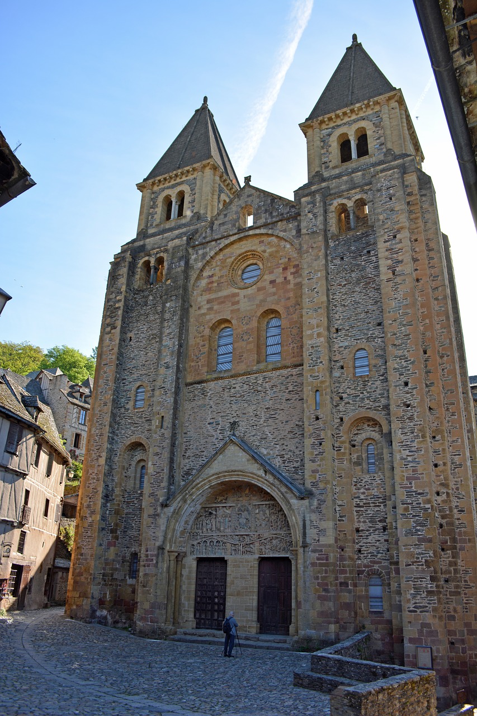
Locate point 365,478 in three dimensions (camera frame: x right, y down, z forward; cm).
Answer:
(388, 367, 1695)

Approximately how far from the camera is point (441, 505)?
15367 mm

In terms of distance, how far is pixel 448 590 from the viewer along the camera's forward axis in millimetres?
14664

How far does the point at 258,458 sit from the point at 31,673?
9.36 meters

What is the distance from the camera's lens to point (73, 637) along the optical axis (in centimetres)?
1600

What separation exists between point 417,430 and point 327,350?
161 inches

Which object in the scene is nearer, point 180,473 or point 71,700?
point 71,700

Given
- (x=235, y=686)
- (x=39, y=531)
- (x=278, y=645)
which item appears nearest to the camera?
(x=235, y=686)

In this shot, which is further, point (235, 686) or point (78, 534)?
point (78, 534)

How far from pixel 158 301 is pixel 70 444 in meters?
22.7

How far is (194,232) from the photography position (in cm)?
2470

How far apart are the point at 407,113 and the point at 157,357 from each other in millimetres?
14425

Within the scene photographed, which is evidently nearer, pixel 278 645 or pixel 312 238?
pixel 278 645

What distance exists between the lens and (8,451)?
22.0 metres

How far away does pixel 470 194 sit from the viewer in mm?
5445

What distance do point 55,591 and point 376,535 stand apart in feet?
65.2

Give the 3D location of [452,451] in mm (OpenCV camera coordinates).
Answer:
(6141, 2693, 16000)

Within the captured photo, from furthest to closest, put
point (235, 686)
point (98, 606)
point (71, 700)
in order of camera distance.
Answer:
point (98, 606)
point (235, 686)
point (71, 700)

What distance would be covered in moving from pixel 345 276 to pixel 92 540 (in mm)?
13381

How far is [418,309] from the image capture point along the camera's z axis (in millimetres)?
17812

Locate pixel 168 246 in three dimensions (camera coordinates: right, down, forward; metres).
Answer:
(-3.16, -4.98, 24.97)

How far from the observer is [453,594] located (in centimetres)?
1456

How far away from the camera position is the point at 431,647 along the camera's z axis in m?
14.0
